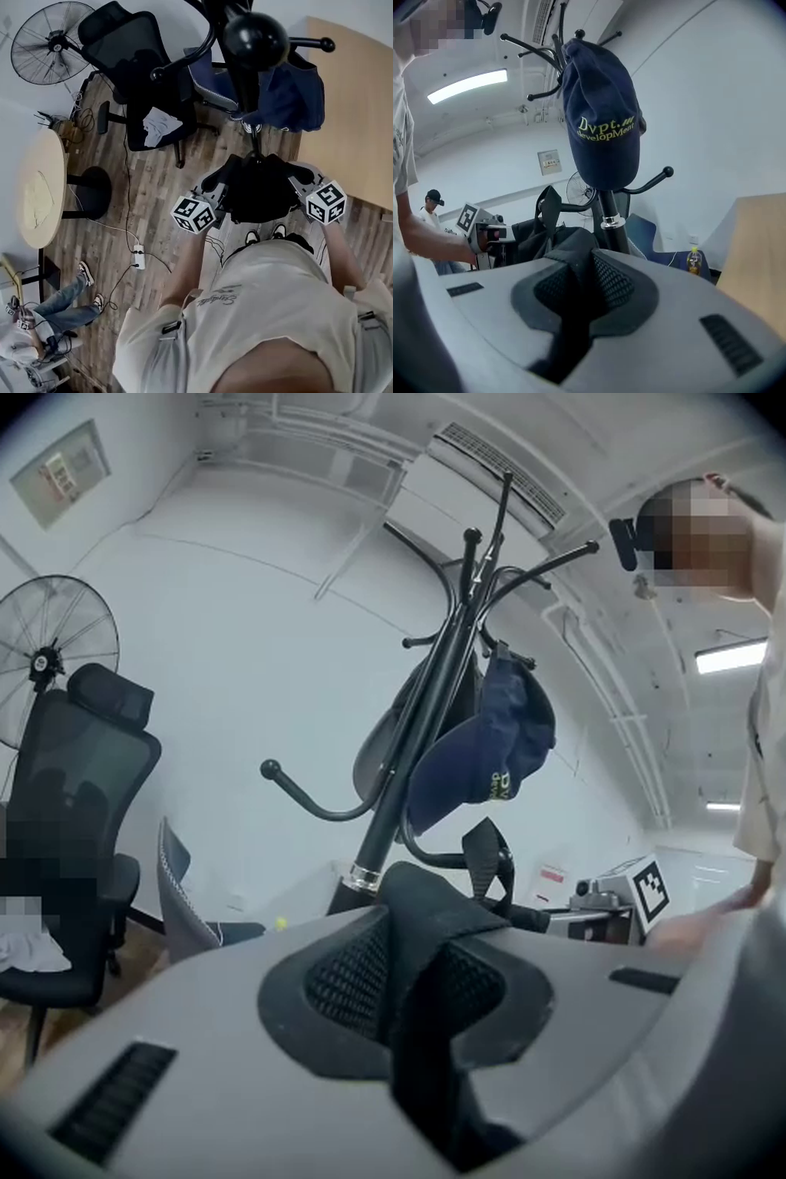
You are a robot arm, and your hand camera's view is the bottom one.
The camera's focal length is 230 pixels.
- Depth order question: does the pole near (409, 749) come after the spot at pixel (585, 874) going away from the camera?
1) No 2) Yes
- 1) No
- Depth order question: does the spot at pixel (564, 614) come after the spot at pixel (399, 702) going away from the camera?
1) No 2) Yes
- 2) Yes
- Depth order question: does the spot at pixel (394, 760) come after the spot at pixel (497, 929) going away from the camera?
1) Yes 2) No
- 1) Yes
- Depth order question: does the spot at pixel (310, 685) come after the spot at pixel (433, 839) going away from the camera?
1) No 2) Yes
- 1) No
- Using depth, how far is the pole near (409, 749) from the spot at pixel (433, 839)?
1) 21.2in 2) 99.3in 3) 45.9in
- 3) 45.9in
